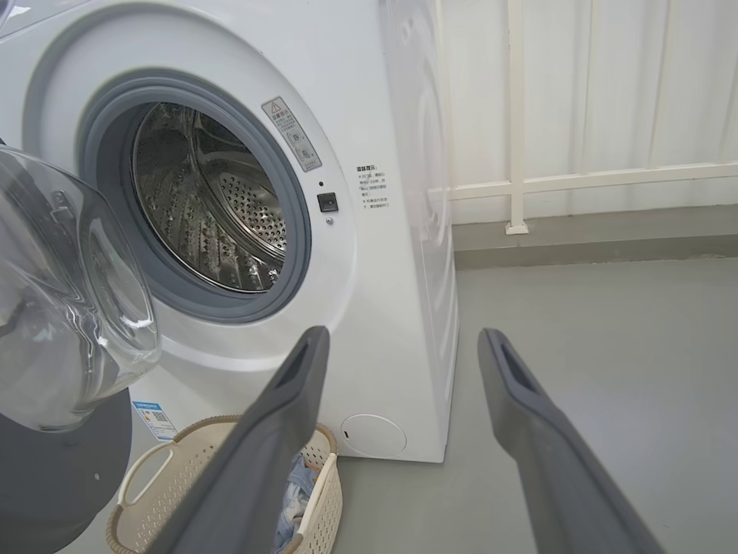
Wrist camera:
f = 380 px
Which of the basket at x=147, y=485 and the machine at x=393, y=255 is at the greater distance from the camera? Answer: the basket
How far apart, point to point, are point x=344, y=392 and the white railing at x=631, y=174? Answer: That's roughly 104.4 cm.
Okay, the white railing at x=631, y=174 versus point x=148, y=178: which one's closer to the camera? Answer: Should be point x=148, y=178.
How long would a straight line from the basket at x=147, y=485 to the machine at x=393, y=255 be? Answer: The distance is about 47.6 cm.
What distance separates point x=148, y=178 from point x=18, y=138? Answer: Roughly 15.9 cm.
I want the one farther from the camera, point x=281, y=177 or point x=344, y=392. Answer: Point x=344, y=392 is further.
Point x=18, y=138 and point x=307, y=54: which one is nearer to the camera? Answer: The nearer one is point x=307, y=54.
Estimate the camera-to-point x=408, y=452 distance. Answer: It's roughly 58.0 cm from the lens.
